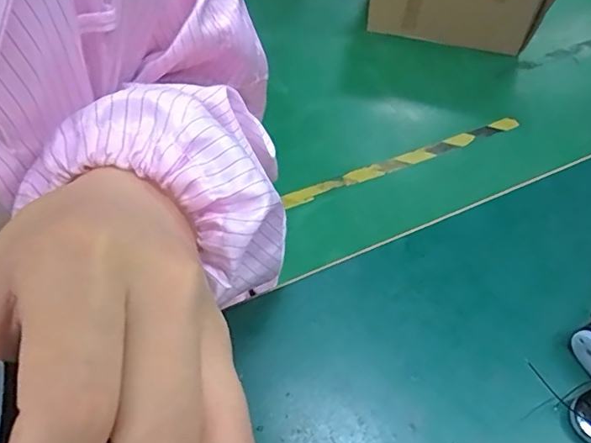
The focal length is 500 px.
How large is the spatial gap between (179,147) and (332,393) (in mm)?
135

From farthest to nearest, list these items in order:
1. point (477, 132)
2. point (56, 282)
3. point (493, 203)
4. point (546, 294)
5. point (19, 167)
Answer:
point (477, 132) → point (493, 203) → point (546, 294) → point (19, 167) → point (56, 282)

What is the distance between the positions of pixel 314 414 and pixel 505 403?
9.6 cm

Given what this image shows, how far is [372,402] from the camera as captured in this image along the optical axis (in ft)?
0.793

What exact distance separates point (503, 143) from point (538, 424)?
1.289 meters

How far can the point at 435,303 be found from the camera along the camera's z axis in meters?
0.270

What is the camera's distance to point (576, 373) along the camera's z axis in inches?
9.63

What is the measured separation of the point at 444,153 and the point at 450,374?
119.6 cm

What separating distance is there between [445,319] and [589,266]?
0.098 m

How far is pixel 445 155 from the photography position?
136.2 cm

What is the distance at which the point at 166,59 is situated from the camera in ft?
0.920

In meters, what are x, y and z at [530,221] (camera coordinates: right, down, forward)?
(0.150, 0.000, 0.303)

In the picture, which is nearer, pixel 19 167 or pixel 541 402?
pixel 19 167

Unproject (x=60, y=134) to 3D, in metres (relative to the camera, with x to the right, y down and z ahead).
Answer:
(-0.087, -0.033, 0.203)

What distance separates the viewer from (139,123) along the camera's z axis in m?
0.207

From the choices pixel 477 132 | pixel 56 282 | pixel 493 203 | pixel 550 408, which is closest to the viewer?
pixel 56 282

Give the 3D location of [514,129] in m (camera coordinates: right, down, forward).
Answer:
(0.633, -0.266, 1.387)

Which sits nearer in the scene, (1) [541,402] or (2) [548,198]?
(1) [541,402]

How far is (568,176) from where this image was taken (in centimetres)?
32.2

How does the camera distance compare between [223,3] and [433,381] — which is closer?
[433,381]

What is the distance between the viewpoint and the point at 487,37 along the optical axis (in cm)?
153.0

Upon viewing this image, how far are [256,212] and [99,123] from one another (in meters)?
0.068

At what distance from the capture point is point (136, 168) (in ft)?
0.648
